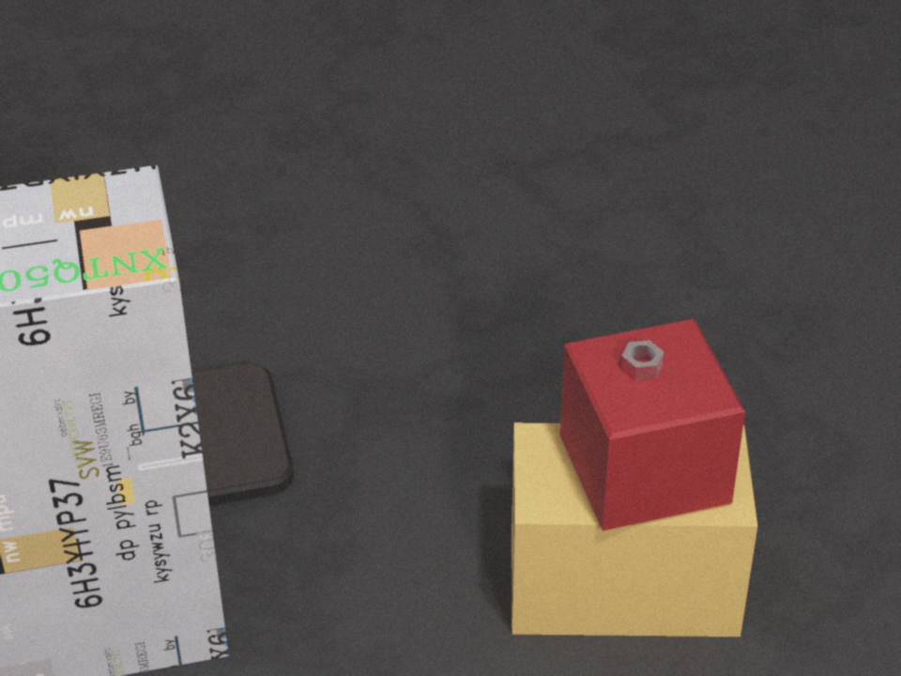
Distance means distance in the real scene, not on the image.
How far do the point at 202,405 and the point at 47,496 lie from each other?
0.556ft

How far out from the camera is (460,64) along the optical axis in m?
1.01

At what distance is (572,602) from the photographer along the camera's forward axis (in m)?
0.72

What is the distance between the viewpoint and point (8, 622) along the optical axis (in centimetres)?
68.2

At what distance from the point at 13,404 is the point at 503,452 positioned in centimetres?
24.8

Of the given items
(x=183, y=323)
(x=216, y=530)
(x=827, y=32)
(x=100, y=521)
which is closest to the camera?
(x=183, y=323)

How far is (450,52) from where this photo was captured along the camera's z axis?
101.4 cm

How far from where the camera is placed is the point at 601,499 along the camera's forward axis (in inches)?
26.64

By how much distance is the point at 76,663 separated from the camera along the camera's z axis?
706 mm

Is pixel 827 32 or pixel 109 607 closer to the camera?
pixel 109 607

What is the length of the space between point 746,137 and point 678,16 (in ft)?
0.36

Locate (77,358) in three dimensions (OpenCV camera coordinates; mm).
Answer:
(-118, 6, 607)

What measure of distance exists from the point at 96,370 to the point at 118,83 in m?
0.41

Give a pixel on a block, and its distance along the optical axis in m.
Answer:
[625, 562], 0.701 m

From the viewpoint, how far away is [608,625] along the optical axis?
72.6 centimetres

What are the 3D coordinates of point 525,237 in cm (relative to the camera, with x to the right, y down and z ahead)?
(3.5, -4.7, 90.3)

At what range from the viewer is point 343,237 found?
2.963 feet

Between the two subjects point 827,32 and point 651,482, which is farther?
point 827,32
